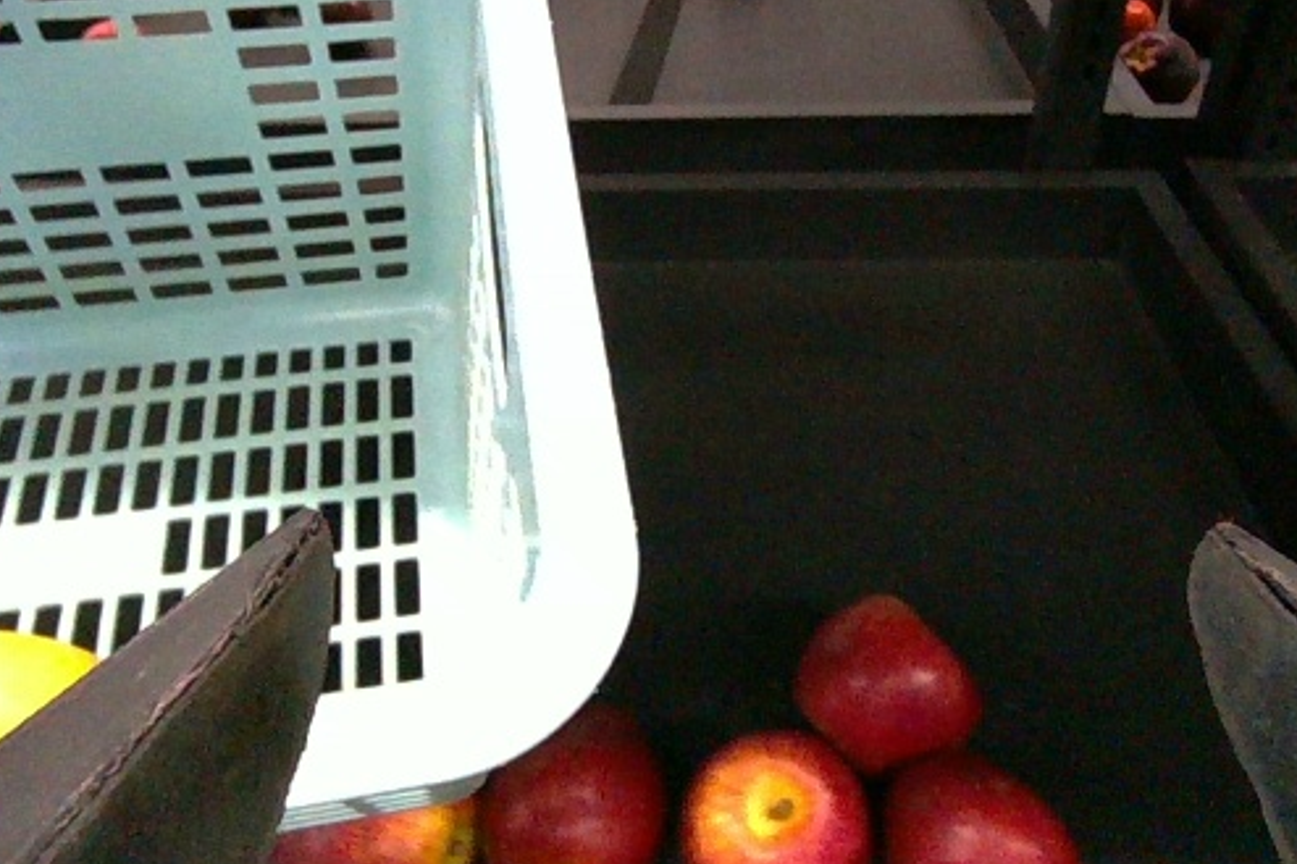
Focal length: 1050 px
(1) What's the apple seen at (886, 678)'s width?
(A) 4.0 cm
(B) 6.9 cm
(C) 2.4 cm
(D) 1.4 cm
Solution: (B) 6.9 cm
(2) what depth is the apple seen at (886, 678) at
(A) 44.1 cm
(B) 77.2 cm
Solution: (A) 44.1 cm
